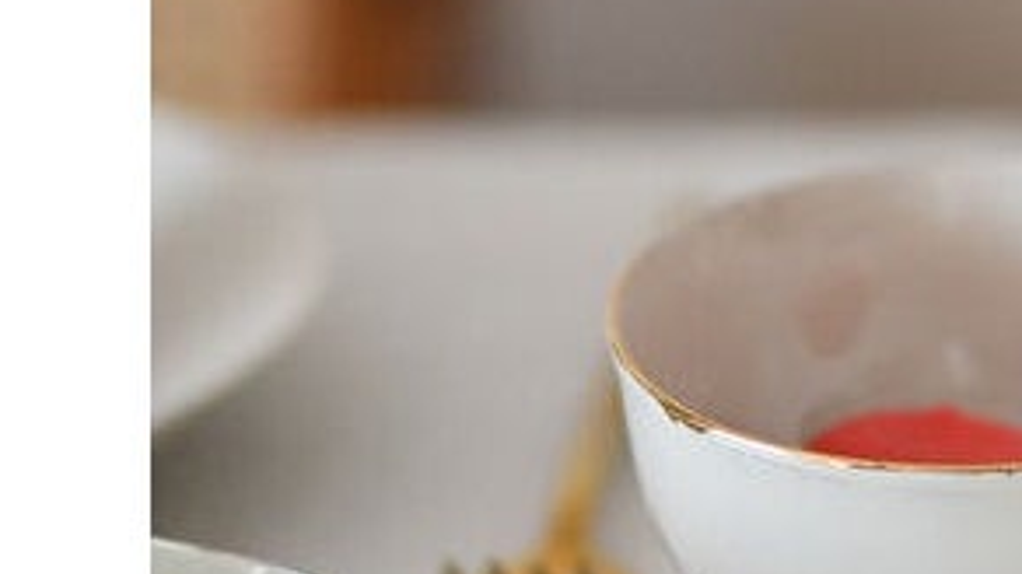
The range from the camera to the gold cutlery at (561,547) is 0.86 m.
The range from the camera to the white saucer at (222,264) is 0.92 m.
